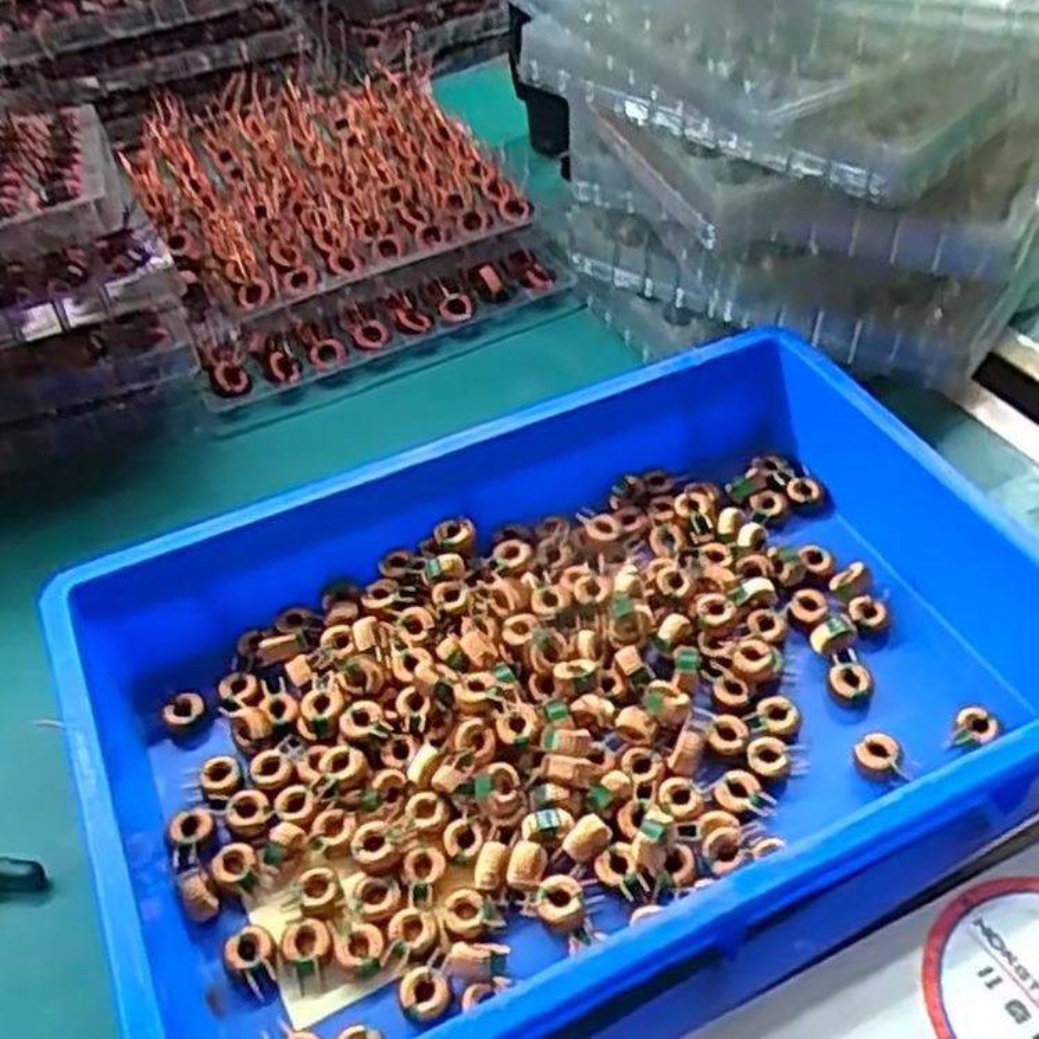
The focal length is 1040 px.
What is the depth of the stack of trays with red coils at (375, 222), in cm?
83.5
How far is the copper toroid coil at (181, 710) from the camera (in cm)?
52.7
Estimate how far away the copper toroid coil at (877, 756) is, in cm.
49.0
